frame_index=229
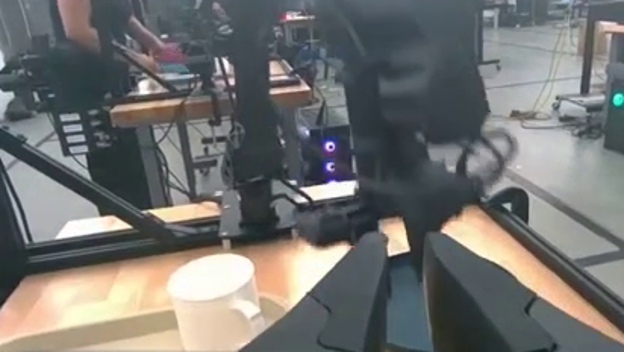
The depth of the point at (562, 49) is 5.0 m.
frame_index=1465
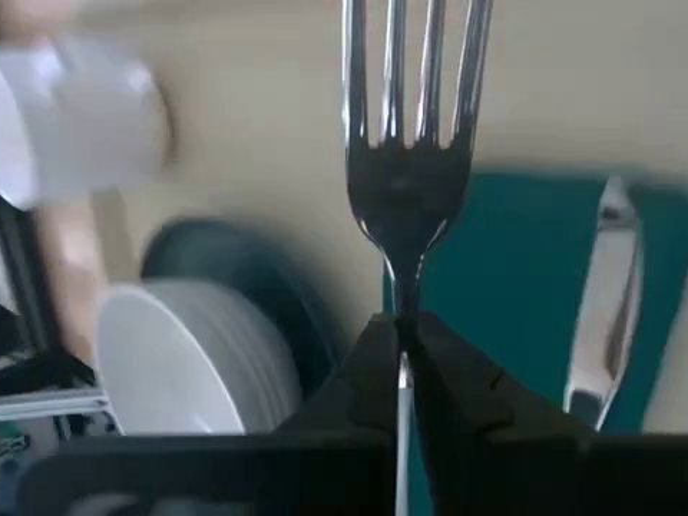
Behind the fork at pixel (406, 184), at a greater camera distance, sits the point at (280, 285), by 0.2 m.
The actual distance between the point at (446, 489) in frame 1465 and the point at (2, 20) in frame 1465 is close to 0.6 m.
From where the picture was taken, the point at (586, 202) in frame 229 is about 2.9 m away.
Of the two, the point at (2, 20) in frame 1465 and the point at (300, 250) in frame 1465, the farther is the point at (2, 20) in frame 1465.
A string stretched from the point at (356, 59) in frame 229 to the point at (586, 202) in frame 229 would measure 3.0 m.
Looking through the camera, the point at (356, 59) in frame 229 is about 0.4 m away.
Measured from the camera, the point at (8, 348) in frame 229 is 0.6 m away.
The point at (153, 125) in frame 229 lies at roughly 1.8 m from the camera.
